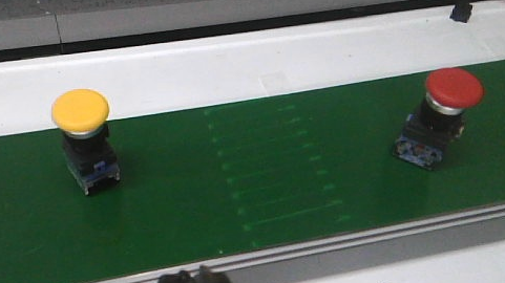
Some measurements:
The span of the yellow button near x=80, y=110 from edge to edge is 3.6 centimetres.
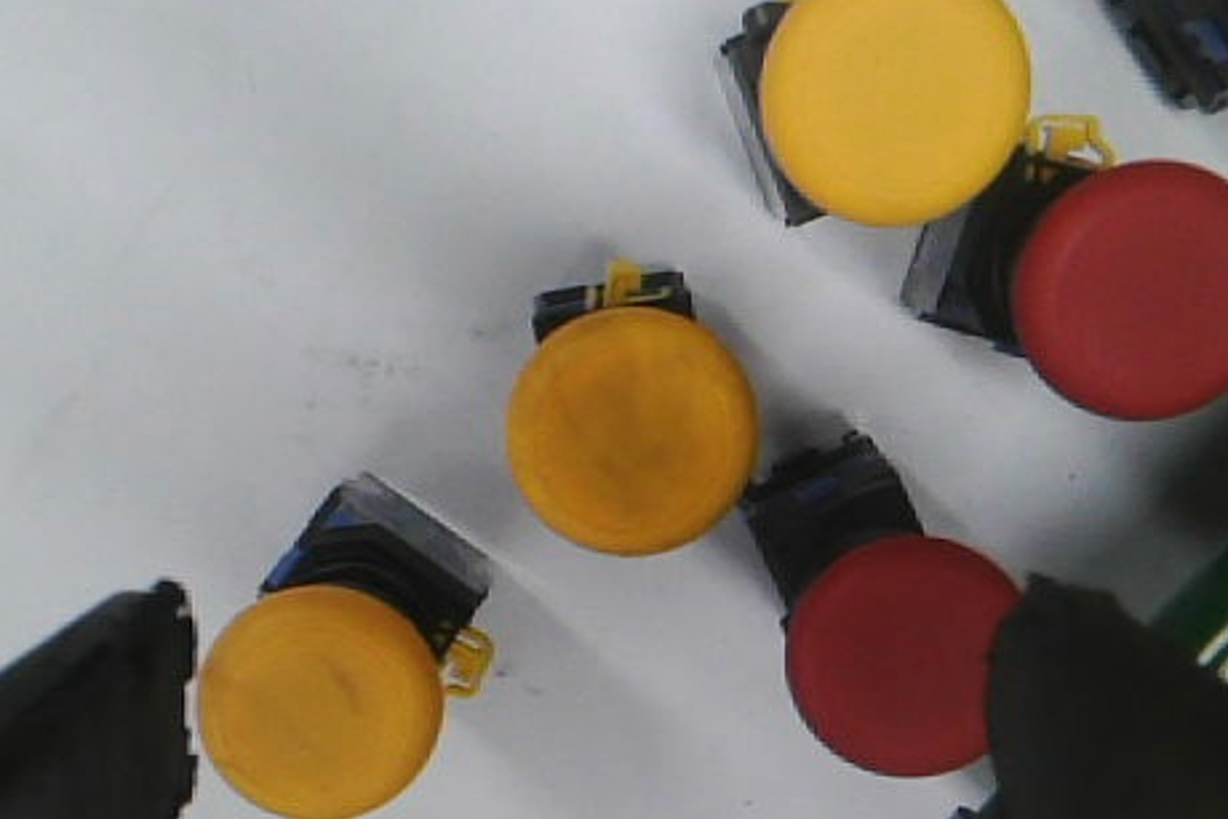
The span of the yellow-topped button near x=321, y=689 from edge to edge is 3.7 centimetres.
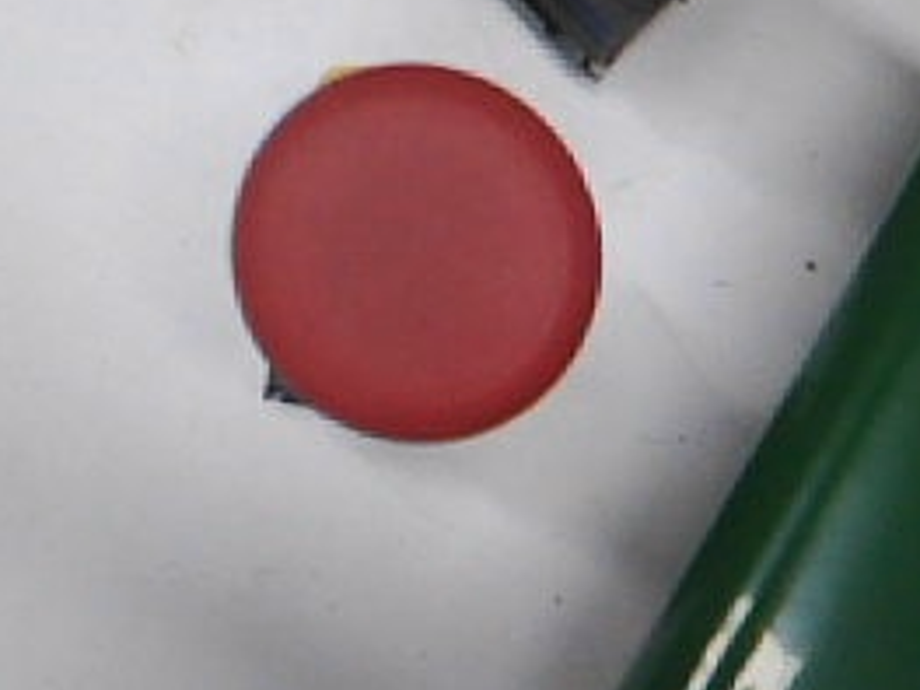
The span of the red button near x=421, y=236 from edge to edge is 3.8 centimetres.
